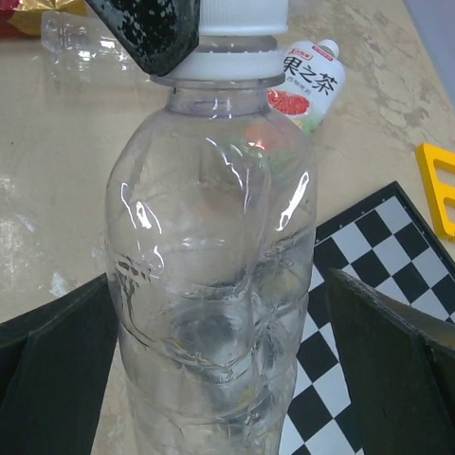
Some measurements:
Question: Which half of the photo would a careless crop have to discard to lose the part of the chessboard located at (382, 242), left or right?
A) left
B) right
Answer: B)

Question: Scanning sideways across the image, starting from which edge, right or left, would the chessboard located at (382, 242) turn up sooner?
A) left
B) right
Answer: B)

